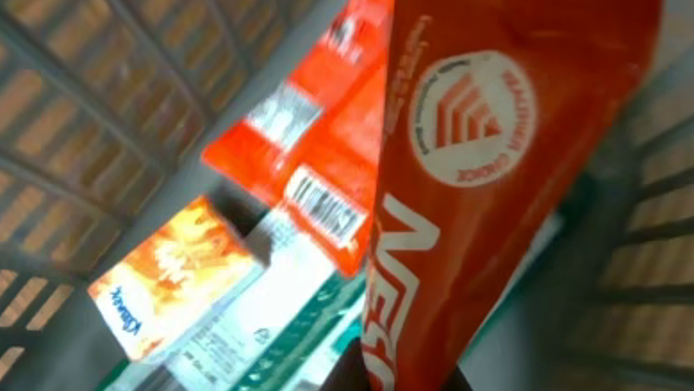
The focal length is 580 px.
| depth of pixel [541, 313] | 12.4 inches |
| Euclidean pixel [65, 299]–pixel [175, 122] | 4.2 inches |
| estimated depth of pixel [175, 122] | 11.9 inches |
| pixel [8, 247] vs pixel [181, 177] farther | pixel [181, 177] |
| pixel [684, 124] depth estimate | 11.5 inches |
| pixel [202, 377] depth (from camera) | 12.1 inches |
